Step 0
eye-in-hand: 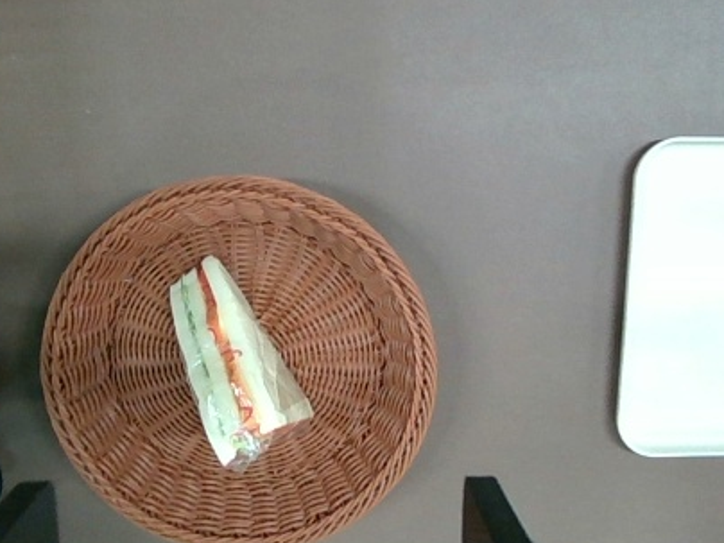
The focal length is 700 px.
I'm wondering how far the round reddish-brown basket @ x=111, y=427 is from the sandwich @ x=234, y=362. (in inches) It comes to 6 inches.
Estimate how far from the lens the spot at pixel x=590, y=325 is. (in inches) It's roughly 23 inches from the lens.
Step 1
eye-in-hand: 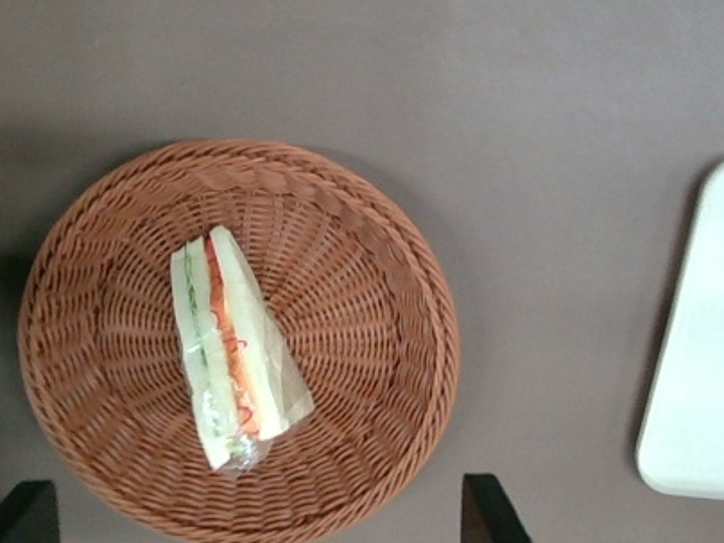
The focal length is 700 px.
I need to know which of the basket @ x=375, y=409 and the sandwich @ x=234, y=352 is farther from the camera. The basket, it's more distant.
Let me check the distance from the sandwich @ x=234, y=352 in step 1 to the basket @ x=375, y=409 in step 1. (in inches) Straight line: 6 inches.
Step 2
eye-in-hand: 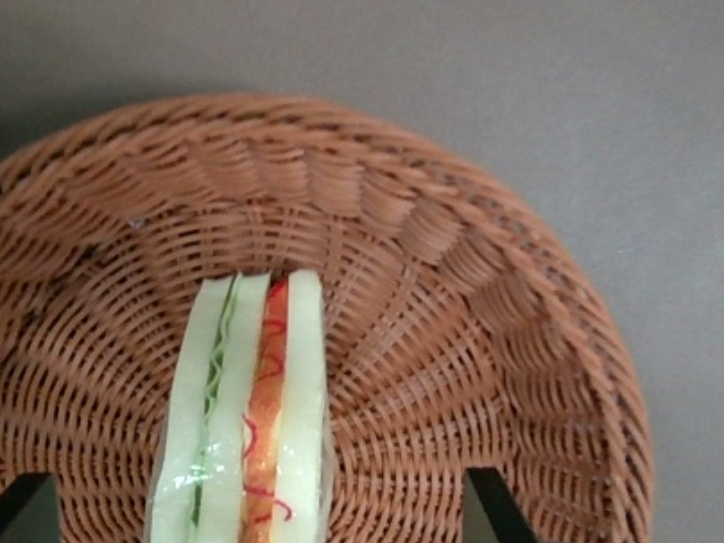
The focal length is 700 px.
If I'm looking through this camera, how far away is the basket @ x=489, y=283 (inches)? Roughly 10 inches from the viewpoint.
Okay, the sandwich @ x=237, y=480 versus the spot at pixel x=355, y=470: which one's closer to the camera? The sandwich @ x=237, y=480.
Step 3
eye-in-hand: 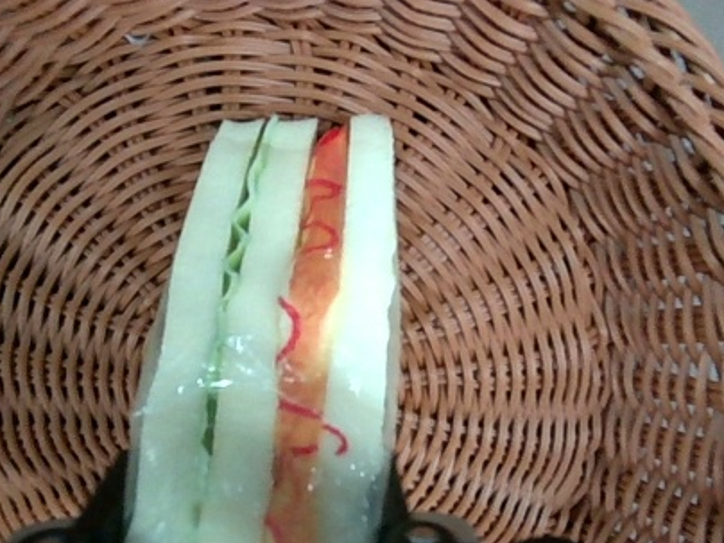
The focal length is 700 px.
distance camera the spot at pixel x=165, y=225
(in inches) Approximately 8 inches.
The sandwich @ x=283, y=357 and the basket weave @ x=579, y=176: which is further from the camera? The basket weave sits farther back.
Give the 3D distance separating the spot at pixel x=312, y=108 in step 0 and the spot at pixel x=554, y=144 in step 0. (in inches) My estimate is 8 inches.
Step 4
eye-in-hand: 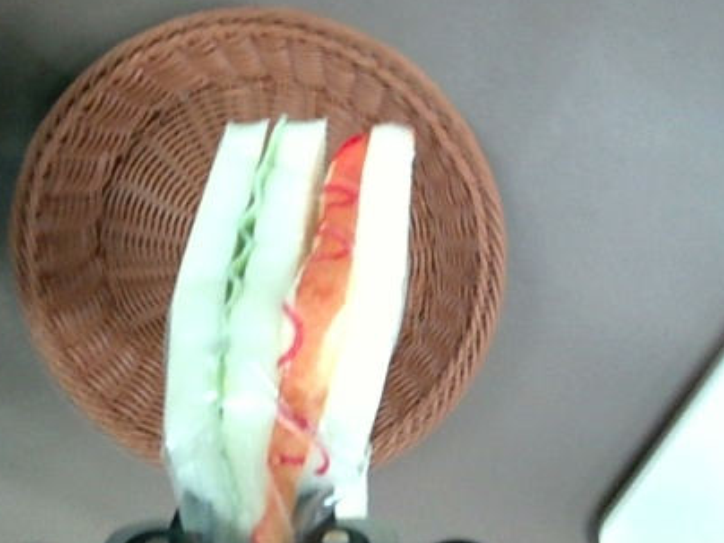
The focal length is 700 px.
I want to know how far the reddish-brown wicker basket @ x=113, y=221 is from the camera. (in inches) 18 inches, roughly.
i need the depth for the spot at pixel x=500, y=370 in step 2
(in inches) That's 11 inches.
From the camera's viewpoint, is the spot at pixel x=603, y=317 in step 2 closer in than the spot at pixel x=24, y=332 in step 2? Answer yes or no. Yes
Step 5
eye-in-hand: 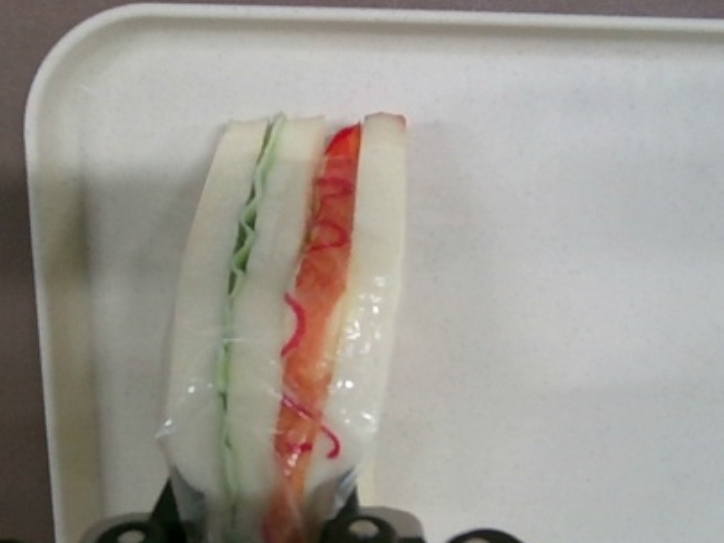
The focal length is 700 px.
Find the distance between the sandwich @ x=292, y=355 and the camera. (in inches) Approximately 5 inches.
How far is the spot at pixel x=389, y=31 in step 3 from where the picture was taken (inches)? I'd estimate 8 inches.
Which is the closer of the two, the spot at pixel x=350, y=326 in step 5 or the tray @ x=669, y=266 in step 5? Should be the spot at pixel x=350, y=326 in step 5.
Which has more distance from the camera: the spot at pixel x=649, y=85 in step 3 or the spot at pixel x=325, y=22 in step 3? The spot at pixel x=325, y=22 in step 3 is farther.
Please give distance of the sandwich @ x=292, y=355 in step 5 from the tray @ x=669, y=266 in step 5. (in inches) It comes to 5 inches.
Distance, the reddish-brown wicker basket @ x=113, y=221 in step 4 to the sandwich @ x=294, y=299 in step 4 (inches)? The distance is about 14 inches.
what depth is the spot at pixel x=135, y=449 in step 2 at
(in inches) 11 inches or so.
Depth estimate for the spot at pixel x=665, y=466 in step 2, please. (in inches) Estimated at 12 inches.
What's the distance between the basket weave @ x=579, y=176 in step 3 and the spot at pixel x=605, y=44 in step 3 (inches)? Close to 2 inches.
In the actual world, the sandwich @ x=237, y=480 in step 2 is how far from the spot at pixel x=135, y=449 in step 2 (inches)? Around 4 inches, point to point.
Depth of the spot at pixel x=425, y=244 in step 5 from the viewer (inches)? 8 inches from the camera.
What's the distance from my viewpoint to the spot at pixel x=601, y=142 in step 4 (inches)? Roughly 18 inches from the viewpoint.
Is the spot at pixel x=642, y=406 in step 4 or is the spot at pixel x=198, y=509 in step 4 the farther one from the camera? The spot at pixel x=642, y=406 in step 4 is farther.
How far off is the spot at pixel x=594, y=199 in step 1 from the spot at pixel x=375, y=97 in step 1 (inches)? roughly 7 inches
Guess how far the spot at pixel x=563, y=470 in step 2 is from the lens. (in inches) That's 11 inches.
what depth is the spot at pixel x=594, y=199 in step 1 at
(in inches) About 19 inches from the camera.
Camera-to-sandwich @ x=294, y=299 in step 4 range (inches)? It's 5 inches away.
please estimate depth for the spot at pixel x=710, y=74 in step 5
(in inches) Its depth is about 8 inches.
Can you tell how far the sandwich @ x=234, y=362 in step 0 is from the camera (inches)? About 19 inches.
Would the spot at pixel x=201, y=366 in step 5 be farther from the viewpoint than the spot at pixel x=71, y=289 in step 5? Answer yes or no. No
